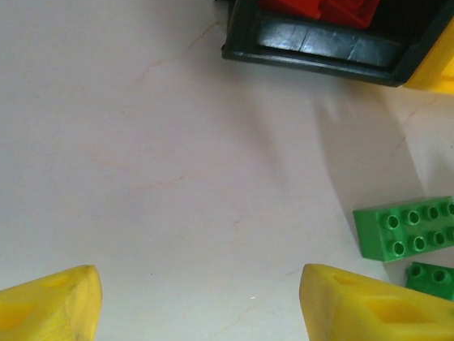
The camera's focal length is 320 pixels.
Centering the tool tip on the green brick @ x=397, y=231 calls for a sideways translation of one hundred twenty-three millimetres to the right.
Along the gripper's pointing direction, the green brick @ x=397, y=231 lies ahead of the fingertips by eighty-nine millimetres.
Centering the claw on the red block @ x=350, y=5 means moving it ninety-nine millimetres to the right and seventy-five millimetres up.
